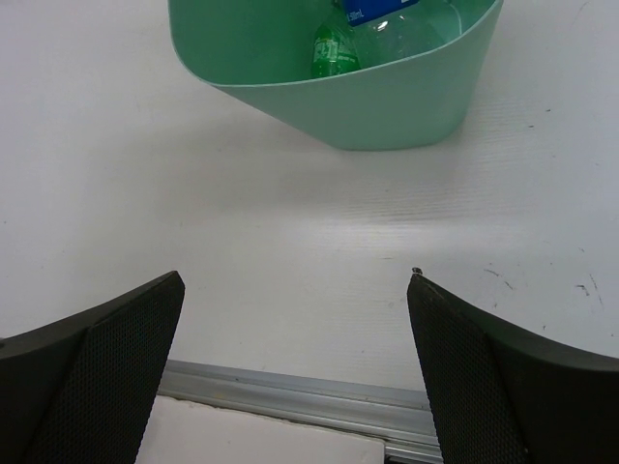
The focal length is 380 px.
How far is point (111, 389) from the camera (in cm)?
9.9
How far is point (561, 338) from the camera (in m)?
0.393
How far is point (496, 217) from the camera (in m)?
0.412
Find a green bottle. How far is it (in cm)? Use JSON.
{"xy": [336, 58], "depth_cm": 42.1}
